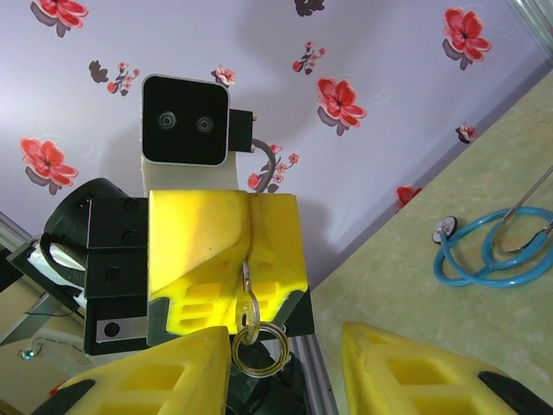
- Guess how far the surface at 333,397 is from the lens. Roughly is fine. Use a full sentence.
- The surface at 333,397 is at a depth of 42 cm.
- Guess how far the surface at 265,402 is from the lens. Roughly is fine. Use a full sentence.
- The surface at 265,402 is at a depth of 40 cm.
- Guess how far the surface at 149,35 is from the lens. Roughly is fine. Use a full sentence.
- The surface at 149,35 is at a depth of 63 cm.
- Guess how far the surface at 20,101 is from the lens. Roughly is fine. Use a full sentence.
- The surface at 20,101 is at a depth of 64 cm.
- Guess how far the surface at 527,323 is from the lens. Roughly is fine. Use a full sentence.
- The surface at 527,323 is at a depth of 31 cm.
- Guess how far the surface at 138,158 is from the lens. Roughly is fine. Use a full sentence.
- The surface at 138,158 is at a depth of 68 cm.
